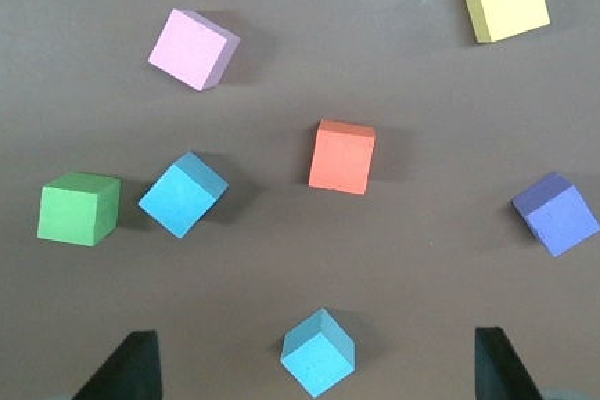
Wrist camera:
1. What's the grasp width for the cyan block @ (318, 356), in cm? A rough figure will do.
8 cm
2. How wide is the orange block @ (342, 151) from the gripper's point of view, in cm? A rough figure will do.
6 cm
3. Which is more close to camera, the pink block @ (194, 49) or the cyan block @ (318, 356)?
the pink block
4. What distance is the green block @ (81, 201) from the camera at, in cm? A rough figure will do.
56 cm
